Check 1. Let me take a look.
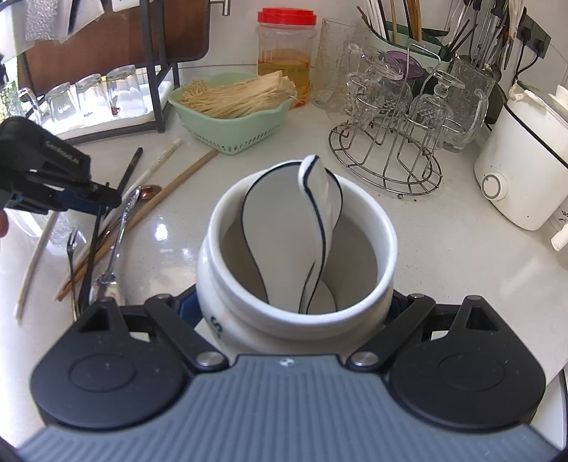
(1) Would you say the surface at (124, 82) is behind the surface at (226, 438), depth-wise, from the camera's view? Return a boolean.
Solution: true
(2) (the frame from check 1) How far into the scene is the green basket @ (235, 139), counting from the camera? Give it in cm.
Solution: 28.4 cm
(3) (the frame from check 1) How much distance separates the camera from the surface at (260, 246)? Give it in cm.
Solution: 9.7 cm
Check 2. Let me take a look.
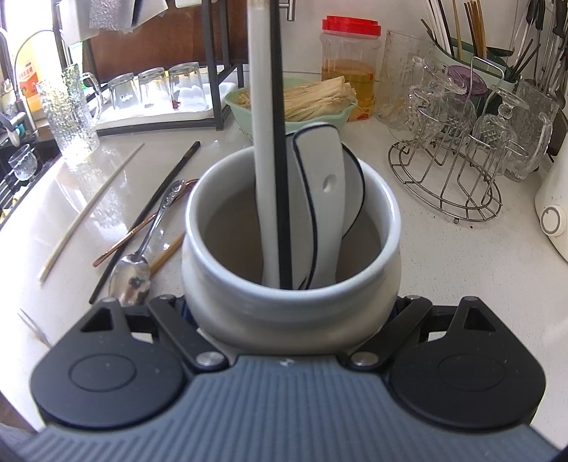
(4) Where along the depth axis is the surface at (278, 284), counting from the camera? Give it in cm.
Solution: 7.5 cm
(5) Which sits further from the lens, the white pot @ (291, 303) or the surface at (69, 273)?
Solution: the surface at (69, 273)
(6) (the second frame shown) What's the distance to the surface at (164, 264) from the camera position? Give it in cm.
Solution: 21.1 cm
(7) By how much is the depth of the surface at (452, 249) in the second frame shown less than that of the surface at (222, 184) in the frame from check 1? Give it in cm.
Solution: 5.8 cm
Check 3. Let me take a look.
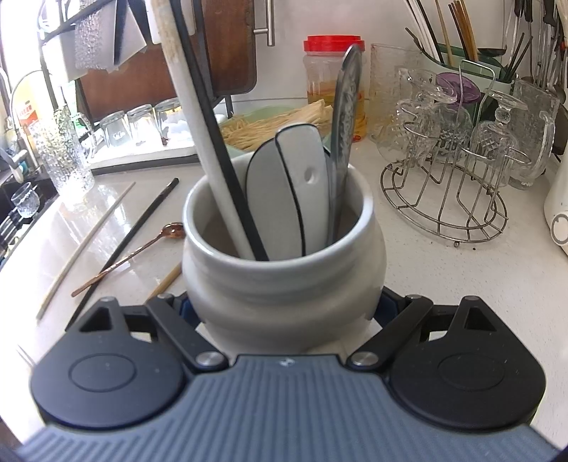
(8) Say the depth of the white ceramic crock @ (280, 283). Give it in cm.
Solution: 7.1 cm
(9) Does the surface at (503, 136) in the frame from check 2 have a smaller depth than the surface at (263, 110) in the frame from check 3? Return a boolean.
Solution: true
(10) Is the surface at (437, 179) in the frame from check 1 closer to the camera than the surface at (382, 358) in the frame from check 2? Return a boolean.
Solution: false
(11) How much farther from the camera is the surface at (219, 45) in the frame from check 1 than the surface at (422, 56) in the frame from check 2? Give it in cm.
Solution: 9.2 cm
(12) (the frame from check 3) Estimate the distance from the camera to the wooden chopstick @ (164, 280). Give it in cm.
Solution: 21.7 cm
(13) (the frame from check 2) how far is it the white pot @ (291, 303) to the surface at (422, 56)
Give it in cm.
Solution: 42.4 cm
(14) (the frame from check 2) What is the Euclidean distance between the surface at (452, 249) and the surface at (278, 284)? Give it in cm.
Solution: 22.4 cm
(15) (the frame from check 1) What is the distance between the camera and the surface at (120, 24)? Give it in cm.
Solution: 27.0 cm
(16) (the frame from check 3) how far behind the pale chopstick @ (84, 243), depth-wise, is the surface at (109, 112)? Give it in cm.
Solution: 14.2 cm
